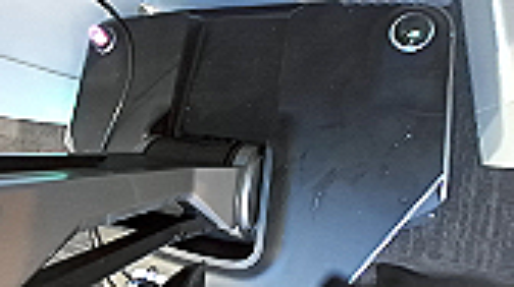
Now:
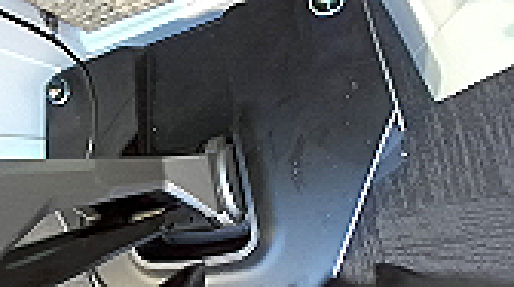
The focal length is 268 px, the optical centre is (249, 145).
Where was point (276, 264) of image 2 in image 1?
[270, 284]
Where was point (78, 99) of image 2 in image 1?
[120, 54]
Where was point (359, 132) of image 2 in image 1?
[396, 186]
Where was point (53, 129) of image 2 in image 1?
[90, 75]
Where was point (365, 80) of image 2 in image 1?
[422, 134]
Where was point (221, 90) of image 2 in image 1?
[267, 90]
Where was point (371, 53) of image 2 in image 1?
[440, 108]
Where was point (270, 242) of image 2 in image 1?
[272, 260]
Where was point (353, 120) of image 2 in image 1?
[394, 171]
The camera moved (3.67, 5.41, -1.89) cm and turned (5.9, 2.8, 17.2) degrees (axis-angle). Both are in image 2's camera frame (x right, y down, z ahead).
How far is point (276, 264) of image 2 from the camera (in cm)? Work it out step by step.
In image 1: (270, 284)
Lens distortion: small
With the camera's turn undone = (270, 284) rotated by (-5.9, -2.8, -17.2) degrees = (304, 308)
Disparity in y = 308 - 264 = 44 px
Pixels from centre = 308 - 145 = 163 px
Depth = (focal length · move down - pixels from centre · move ahead) / disparity = (268 · 5.41 - 163 · (-1.89)) / 44 = (1449.88 - (-308.07)) / 44 = 1757.95 / 44 = 40.0 cm
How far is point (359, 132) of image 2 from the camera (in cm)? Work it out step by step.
In image 1: (396, 186)
Lens distortion: small
With the camera's turn undone = (396, 186) rotated by (-5.9, -2.8, -17.2) degrees = (391, 170)
Disparity in y = 170 - 132 = 38 px
Pixels from centre = 170 - 145 = 25 px
Depth = (focal length · move down - pixels from centre · move ahead) / disparity = (268 · 5.41 - 25 · (-1.89)) / 38 = (1449.88 - (-47.25)) / 38 = 1497.13 / 38 = 39.4 cm
